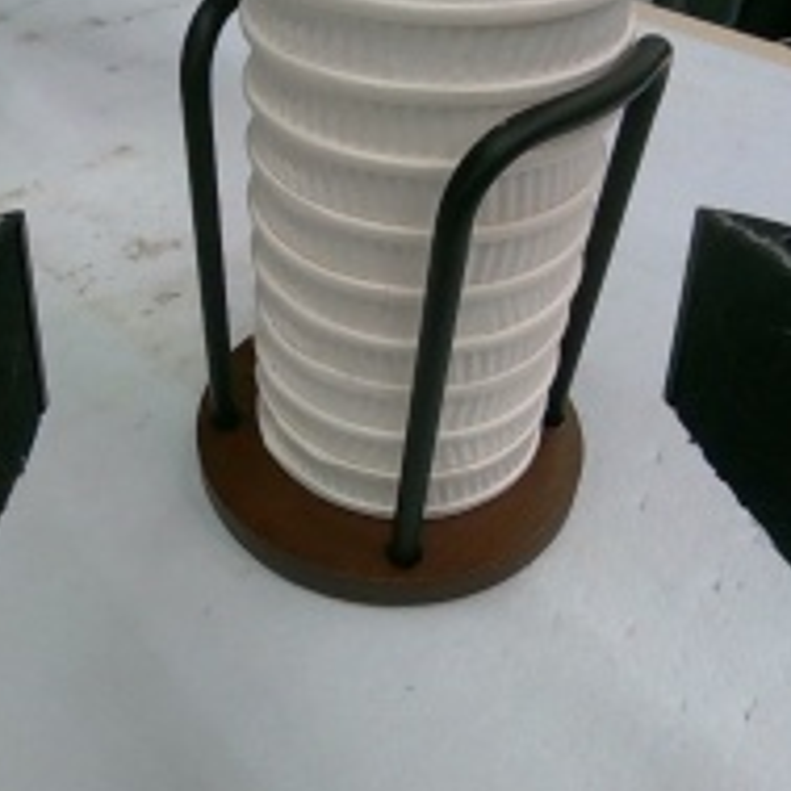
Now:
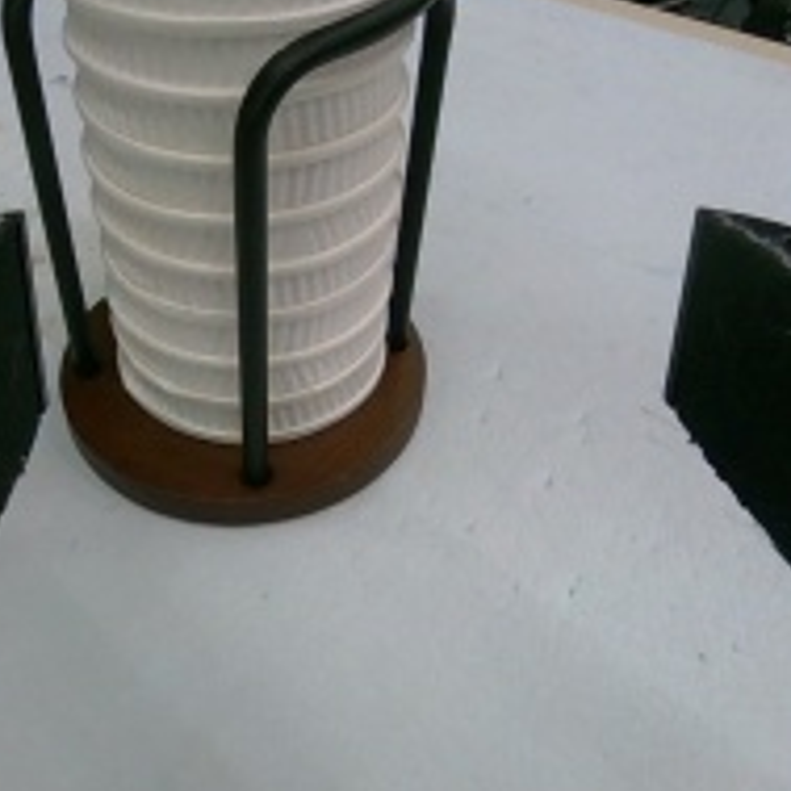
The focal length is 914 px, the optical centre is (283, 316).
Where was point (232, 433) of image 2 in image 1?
[380, 507]
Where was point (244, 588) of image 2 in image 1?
[386, 676]
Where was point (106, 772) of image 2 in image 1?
out of view
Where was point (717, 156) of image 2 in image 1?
out of view
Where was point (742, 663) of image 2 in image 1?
out of view
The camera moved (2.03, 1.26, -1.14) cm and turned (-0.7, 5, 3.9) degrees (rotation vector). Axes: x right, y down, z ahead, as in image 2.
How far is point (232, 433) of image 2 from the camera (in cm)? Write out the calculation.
Match in image 1: (380, 507)
Lens distortion: small
Without the rotation = (380, 507) rotated by (0.7, -5, -3.9) degrees = (312, 490)
Parallax in x = 312 - 232 = 80 px
Pixels from centre = 312 - 283 = 29 px
Depth = (focal length * move right - pixels from centre * move ahead) / parallax = (914 * 2.03 - 29 * (-1.14)) / 80 = (1855.42 - (-33.06)) / 80 = 1888.48 / 80 = 23.6 cm
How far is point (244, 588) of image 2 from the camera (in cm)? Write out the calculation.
Match in image 1: (386, 676)
Lens distortion: small
Without the rotation = (386, 676) rotated by (0.7, -5, -3.9) degrees = (329, 656)
Parallax in x = 329 - 244 = 85 px
Pixels from centre = 329 - 283 = 46 px
Depth = (focal length * move right - pixels from centre * move ahead) / parallax = (914 * 2.03 - 46 * (-1.14)) / 85 = (1855.42 - (-52.44)) / 85 = 1907.86 / 85 = 22.4 cm
